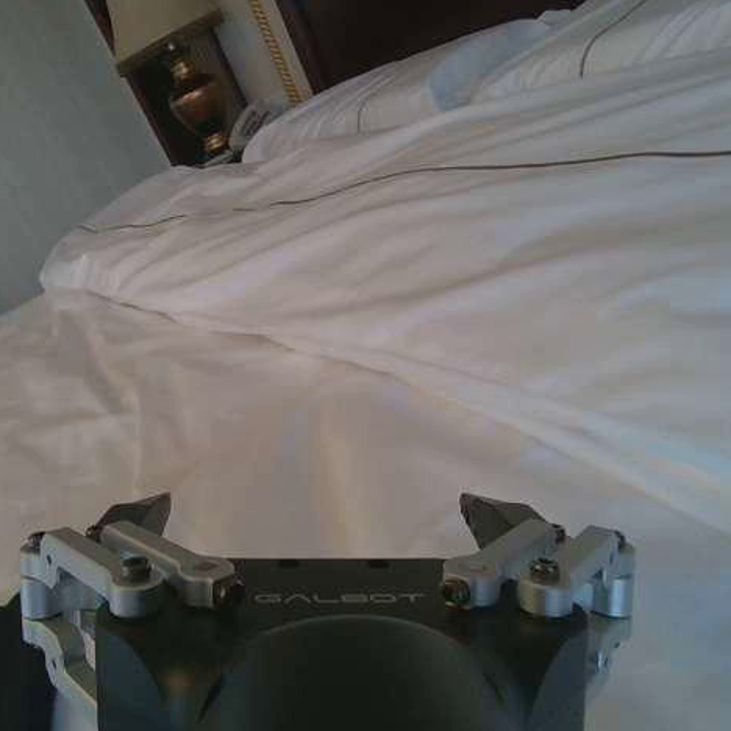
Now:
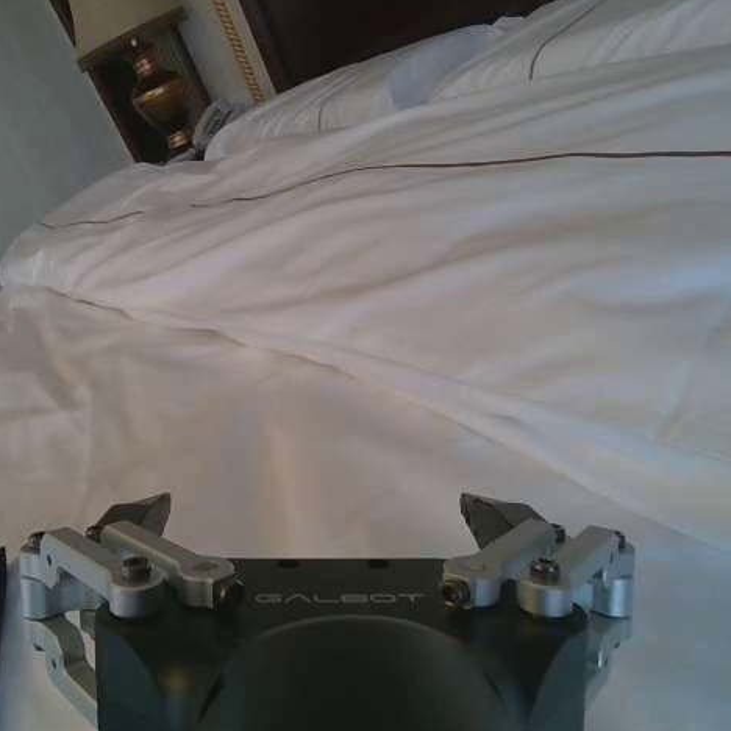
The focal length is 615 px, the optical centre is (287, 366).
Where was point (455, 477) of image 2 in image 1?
[522, 490]
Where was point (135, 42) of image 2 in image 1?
[172, 46]
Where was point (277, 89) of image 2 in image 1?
[314, 90]
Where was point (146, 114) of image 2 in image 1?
[183, 118]
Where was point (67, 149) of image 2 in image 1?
[106, 153]
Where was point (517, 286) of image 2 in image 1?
[586, 293]
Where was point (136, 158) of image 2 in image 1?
[173, 161]
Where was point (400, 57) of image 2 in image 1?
[441, 54]
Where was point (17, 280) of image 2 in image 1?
[60, 283]
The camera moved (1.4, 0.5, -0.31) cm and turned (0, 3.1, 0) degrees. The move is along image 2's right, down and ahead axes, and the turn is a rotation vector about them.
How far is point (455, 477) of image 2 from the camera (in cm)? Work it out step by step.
In image 1: (522, 490)
Lens distortion: small
Without the rotation = (522, 490) rotated by (0, -3.1, 0) degrees = (485, 488)
Shift in x = 485 − 455 = 30 px
Pixels from centre = 485 − 287 = 198 px
Depth = (focal length × move right − pixels from centre × move ahead) / shift = (615 × 1.4 − 198 × (-0.31)) / 30 = (861 − (-61.38)) / 30 = 922.38 / 30 = 30.7 cm
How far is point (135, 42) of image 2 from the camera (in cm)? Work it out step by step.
In image 1: (172, 46)
Lens distortion: small
Without the rotation = (172, 46) rotated by (0, -3.1, 0) degrees = (137, 42)
Shift in x = 137 − 135 = 2 px, too small to triangulate
Depth ≈ 214.2 cm
